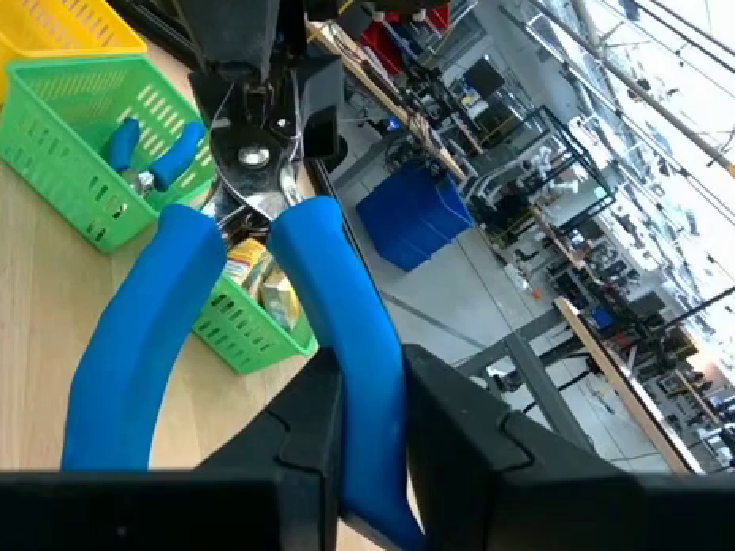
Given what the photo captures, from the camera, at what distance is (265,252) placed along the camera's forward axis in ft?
1.18

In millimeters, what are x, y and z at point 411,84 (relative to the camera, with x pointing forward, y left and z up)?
(3245, -263, 1190)

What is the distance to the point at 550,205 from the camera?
4.92 meters

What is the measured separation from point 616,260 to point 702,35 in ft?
5.82

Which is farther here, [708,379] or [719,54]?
[719,54]

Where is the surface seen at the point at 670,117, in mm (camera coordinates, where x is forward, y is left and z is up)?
(4329, -2408, 1259)

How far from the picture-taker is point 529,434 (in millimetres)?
69

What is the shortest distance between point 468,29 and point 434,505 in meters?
5.49

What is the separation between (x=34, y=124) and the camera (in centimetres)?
26.8

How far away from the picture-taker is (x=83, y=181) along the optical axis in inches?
11.03

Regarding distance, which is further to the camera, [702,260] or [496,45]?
[496,45]

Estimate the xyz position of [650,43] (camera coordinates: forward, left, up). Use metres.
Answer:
(4.398, -2.286, 1.889)

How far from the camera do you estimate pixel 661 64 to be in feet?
14.34

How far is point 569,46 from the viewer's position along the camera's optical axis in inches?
186.32

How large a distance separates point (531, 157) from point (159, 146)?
4.92 m

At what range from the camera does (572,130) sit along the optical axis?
479.3 centimetres

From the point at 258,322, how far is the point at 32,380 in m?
0.12

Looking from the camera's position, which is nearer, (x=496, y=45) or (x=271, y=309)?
(x=271, y=309)

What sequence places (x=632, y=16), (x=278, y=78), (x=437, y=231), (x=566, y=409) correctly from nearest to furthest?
(x=278, y=78), (x=566, y=409), (x=437, y=231), (x=632, y=16)

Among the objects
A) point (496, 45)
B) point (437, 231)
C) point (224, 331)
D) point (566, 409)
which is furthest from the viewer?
point (496, 45)

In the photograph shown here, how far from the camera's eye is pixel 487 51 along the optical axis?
16.168 ft

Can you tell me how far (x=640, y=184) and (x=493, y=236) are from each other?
129.1 centimetres

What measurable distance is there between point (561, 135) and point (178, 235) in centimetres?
521.0
